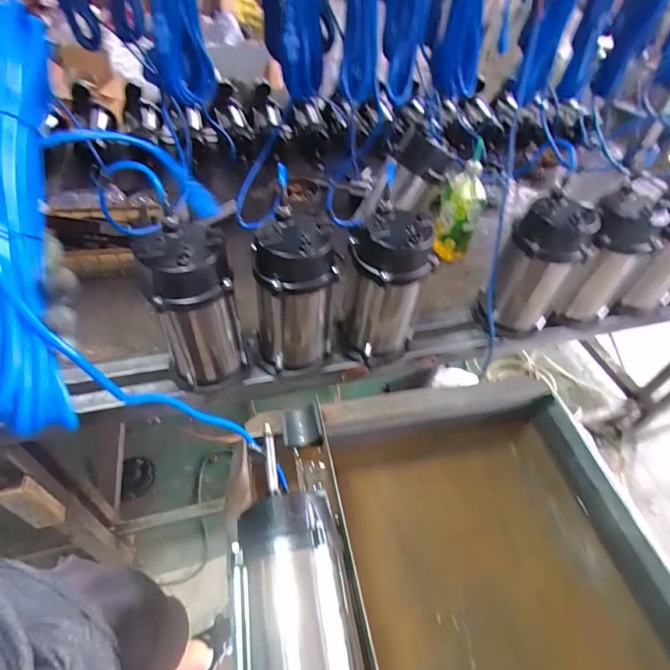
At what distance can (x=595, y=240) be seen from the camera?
69.5 cm

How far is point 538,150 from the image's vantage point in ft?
4.00

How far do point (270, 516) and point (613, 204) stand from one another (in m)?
0.72

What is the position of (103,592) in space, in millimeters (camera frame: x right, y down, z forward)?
(-280, 313, 500)

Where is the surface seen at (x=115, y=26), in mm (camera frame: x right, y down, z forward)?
(-488, -684, 914)

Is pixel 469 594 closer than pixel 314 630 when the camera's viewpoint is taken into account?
No

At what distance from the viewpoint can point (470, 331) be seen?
826mm

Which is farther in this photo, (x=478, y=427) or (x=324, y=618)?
(x=478, y=427)

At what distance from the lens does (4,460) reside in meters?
0.68

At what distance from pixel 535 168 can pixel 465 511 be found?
1028 millimetres

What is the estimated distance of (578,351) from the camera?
1.79 m

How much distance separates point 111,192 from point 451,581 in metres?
1.09

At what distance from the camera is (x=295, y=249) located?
1.809 feet

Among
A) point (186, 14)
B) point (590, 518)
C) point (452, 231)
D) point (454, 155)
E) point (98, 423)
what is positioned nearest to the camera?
point (186, 14)

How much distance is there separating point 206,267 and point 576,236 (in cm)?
56.9

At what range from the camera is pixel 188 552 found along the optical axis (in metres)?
1.24

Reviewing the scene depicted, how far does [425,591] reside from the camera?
71.4cm

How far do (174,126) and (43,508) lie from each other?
103.2 cm

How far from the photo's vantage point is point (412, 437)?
0.77 m

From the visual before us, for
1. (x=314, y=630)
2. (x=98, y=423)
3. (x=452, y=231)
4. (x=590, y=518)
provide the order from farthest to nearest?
(x=98, y=423) > (x=452, y=231) > (x=590, y=518) > (x=314, y=630)

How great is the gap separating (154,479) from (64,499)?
543 mm

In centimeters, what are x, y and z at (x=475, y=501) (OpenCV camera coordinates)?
(26.1, 31.1, 76.9)

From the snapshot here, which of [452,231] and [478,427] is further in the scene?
[452,231]
